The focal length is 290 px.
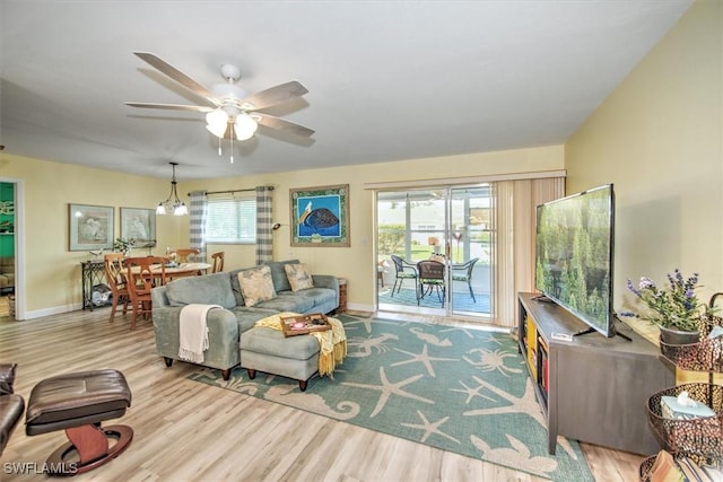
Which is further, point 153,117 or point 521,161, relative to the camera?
point 521,161

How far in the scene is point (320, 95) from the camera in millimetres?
2498

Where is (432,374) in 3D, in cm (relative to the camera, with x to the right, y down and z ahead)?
(68, 128, 281)

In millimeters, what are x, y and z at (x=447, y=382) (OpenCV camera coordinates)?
(783, 1280, 2658)

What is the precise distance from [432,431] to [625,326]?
1.53 m

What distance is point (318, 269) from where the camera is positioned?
552 cm

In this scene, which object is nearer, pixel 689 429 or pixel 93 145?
pixel 689 429

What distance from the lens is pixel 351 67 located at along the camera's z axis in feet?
6.77

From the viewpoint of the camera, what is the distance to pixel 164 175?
6008 mm

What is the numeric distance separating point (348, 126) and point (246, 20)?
1711 mm

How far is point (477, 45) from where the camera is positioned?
6.01ft

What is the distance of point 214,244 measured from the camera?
6457mm

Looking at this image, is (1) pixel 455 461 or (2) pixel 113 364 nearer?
(1) pixel 455 461

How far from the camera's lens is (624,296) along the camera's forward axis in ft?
7.45

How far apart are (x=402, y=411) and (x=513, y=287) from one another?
272 cm

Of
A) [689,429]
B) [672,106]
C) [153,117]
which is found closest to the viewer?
[689,429]

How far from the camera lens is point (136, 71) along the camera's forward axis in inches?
82.6

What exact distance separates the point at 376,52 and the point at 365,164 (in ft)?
10.3

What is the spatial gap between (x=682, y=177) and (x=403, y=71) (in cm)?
179

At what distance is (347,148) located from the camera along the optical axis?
13.3 feet

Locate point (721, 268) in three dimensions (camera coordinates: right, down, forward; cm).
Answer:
(170, 13, 139)

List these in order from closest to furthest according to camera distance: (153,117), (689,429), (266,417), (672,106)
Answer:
(689,429) → (672,106) → (266,417) → (153,117)

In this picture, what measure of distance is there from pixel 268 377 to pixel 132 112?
285cm
